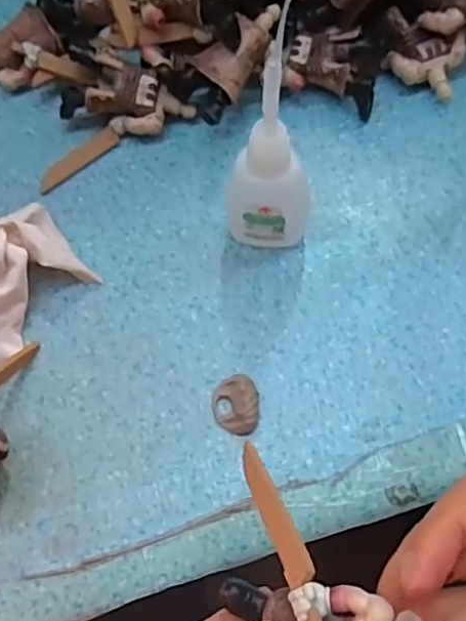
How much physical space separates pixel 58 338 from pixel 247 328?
82 millimetres

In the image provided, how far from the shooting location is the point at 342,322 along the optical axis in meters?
0.270

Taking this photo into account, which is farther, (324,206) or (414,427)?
(324,206)

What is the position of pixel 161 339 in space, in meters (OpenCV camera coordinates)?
(-0.031, 0.013, 0.271)

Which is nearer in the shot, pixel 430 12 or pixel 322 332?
pixel 322 332

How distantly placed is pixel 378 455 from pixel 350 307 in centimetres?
6.5

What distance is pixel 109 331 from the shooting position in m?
0.273

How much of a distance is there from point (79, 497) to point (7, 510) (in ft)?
0.095

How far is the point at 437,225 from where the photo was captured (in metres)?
0.283

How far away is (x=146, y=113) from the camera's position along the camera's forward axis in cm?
30.0

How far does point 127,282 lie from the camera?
28.2 centimetres

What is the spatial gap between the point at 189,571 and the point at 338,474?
0.069 m

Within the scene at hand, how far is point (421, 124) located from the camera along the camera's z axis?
0.309 metres

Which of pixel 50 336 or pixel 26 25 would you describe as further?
pixel 26 25

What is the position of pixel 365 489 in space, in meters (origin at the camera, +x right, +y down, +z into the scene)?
(0.052, 0.071, 0.242)

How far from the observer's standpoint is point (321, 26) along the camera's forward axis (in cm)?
30.8

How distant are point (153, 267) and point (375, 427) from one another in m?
0.119

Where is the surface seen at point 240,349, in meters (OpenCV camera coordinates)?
(0.003, 0.017, 0.268)

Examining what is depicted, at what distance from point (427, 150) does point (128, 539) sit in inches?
8.65

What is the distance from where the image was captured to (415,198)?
11.43 inches

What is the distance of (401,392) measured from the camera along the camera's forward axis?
257 millimetres
